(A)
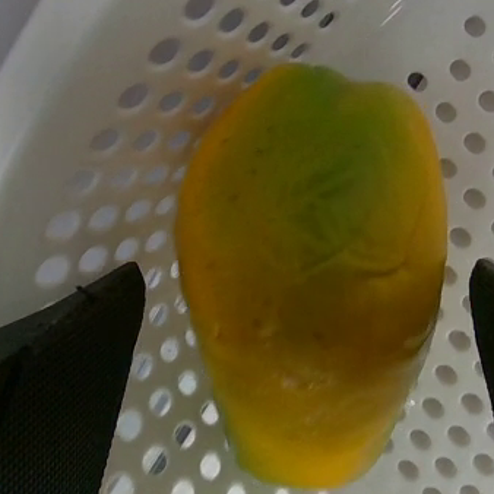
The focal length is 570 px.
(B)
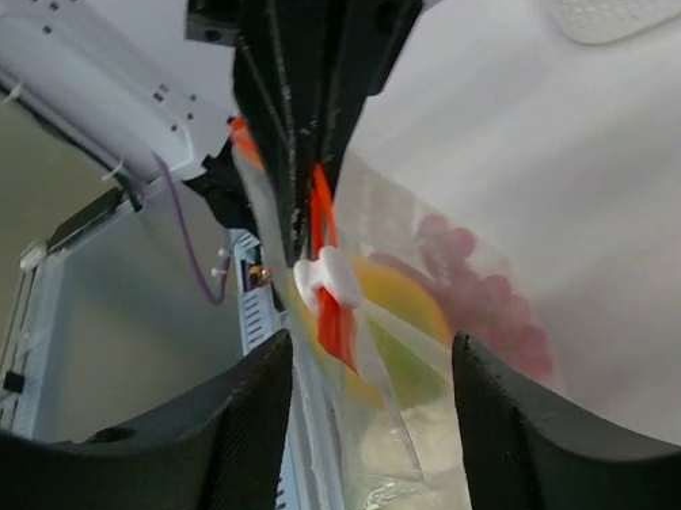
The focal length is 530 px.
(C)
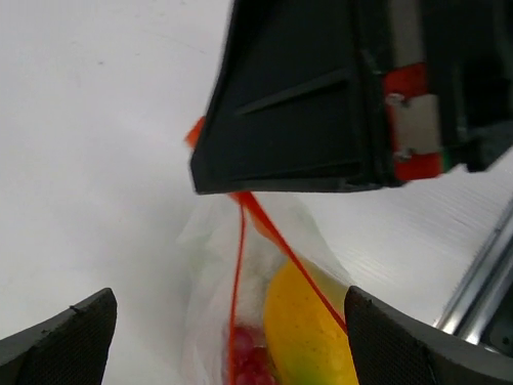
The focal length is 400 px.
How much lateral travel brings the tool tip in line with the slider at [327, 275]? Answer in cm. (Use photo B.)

Left 1.3 centimeters

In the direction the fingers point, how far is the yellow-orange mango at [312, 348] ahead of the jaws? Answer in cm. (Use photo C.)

~2.9 centimeters

